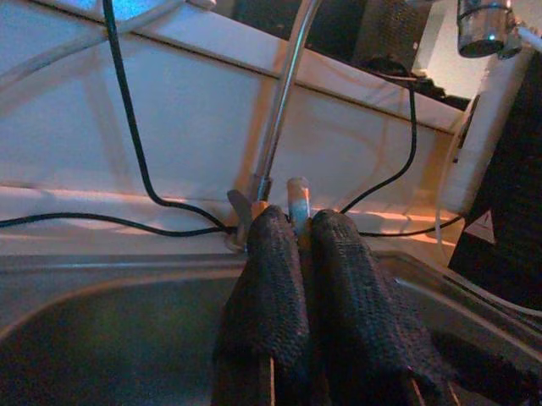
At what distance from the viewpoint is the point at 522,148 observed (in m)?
0.42

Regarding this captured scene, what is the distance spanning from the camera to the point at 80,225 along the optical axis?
1.109 ft

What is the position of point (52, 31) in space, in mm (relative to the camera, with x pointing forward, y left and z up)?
(266, 172, 133)

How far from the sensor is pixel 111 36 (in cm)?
24.5

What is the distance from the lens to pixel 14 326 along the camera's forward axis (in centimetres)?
22.1

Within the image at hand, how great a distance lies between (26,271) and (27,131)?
11.8 cm

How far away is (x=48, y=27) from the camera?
264mm

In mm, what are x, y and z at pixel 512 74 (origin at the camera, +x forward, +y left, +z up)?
(432, -305, 161)

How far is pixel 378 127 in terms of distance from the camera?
49.7cm

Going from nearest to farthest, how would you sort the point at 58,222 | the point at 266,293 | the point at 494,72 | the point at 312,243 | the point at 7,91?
the point at 266,293
the point at 312,243
the point at 7,91
the point at 58,222
the point at 494,72

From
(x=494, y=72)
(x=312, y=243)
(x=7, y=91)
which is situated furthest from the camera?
(x=494, y=72)

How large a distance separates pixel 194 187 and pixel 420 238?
401 millimetres

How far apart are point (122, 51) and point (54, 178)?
0.14 meters

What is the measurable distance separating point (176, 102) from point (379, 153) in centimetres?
31.9

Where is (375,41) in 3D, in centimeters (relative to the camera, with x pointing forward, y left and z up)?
(47.6, -14.3, 22.3)

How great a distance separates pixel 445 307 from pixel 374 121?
0.861 ft

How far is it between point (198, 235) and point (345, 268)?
1.131 feet

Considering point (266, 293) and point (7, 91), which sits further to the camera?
point (7, 91)

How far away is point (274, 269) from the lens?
66mm

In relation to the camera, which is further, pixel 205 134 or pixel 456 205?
pixel 456 205

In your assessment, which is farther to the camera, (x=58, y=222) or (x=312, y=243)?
(x=58, y=222)

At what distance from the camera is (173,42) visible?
30.9 cm

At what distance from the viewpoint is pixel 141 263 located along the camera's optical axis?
1.034 ft
